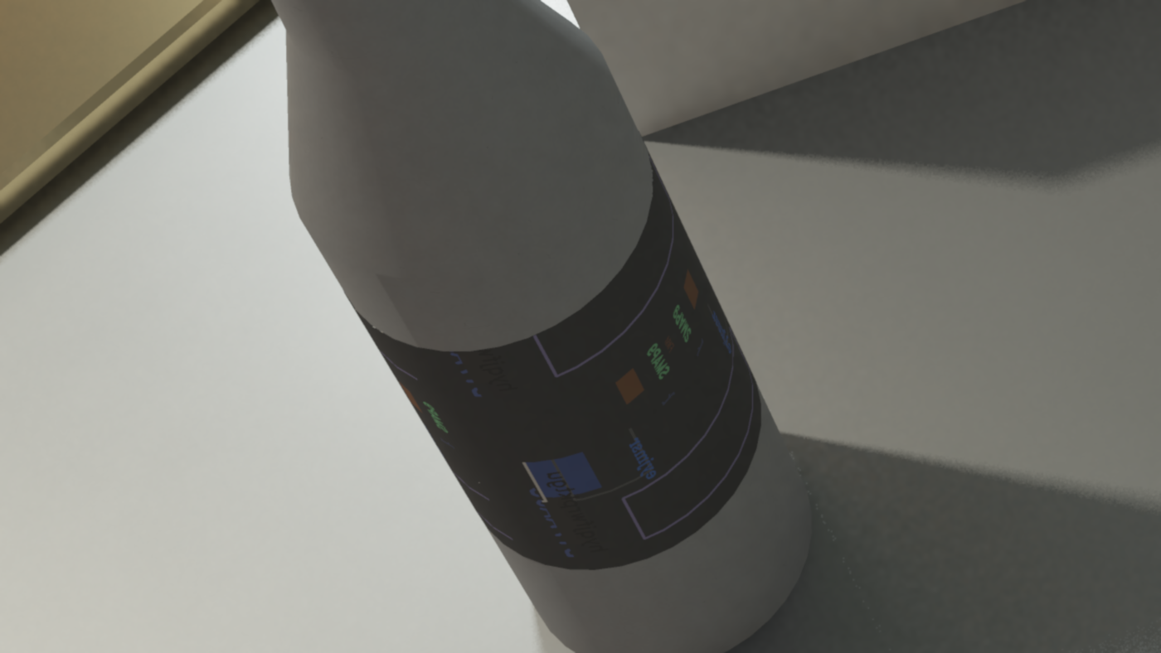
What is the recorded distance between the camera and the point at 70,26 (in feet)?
2.895

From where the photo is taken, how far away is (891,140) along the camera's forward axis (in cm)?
80.6

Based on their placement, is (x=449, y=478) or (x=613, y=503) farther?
(x=449, y=478)

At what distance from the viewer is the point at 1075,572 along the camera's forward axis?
2.401 ft

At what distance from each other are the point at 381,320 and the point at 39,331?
0.205 metres

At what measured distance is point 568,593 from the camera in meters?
0.728

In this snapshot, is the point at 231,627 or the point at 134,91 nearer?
the point at 231,627

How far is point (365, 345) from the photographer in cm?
81.7

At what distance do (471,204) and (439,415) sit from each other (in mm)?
64

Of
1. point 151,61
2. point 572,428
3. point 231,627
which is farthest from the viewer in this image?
point 151,61

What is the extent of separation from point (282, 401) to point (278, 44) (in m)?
0.102

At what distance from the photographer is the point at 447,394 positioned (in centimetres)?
67.4

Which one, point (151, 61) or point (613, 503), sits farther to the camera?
point (151, 61)

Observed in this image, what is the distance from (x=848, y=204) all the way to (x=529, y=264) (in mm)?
171

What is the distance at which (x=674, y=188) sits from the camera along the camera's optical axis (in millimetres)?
816

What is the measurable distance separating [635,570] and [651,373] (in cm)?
5.4

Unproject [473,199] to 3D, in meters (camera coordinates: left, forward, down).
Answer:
(0.018, 0.632, -0.021)

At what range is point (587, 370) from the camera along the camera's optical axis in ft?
2.192

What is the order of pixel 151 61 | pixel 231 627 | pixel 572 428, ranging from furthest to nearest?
pixel 151 61 > pixel 231 627 > pixel 572 428

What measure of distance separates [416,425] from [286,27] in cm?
19.4

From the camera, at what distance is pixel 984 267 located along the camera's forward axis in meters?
0.780

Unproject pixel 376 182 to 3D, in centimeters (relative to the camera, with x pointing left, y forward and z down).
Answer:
(3.4, 63.1, -2.4)

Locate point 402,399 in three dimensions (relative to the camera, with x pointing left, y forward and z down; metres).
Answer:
(0.038, 0.805, 0.016)
